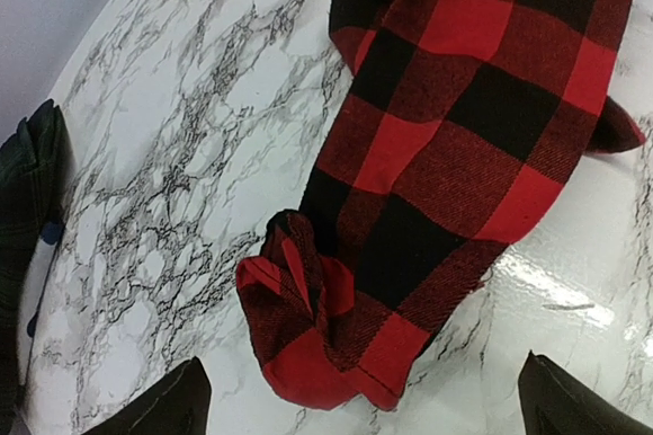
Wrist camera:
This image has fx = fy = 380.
In the photo, the dark green-black plaid garment at x=32, y=196 is found to the left of the gripper.
In the photo, the cloth at x=477, y=23 is found to the right of the gripper.
In this camera frame, the fingers aim at the cloth at x=477, y=23 once they move up.
